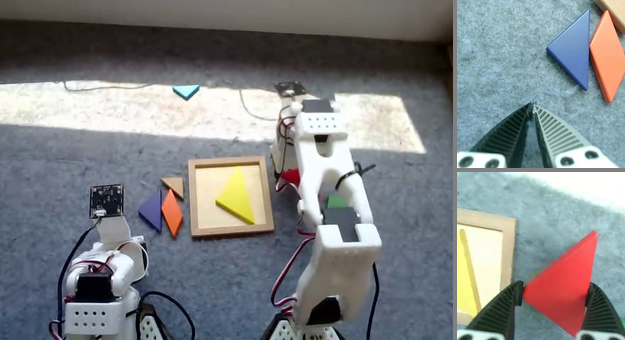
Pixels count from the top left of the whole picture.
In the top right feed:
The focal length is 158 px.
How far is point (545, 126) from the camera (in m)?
0.10
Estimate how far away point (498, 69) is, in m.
0.13
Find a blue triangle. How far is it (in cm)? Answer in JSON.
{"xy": [573, 56], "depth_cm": 12.5}
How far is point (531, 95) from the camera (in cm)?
13.2
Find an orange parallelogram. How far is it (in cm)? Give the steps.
Position in the image: (608, 58)
Edge pixels: (591, 62), (623, 50)
Size in pixels = √((623 - 591)² + (62 - 50)²) = 34 px
True size ≈ 2.7 cm
Distance = focal length · true size / size in pixels = 158 · 2.7 / 34 = 12.5 cm
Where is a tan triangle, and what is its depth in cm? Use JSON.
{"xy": [617, 10], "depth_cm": 12.7}
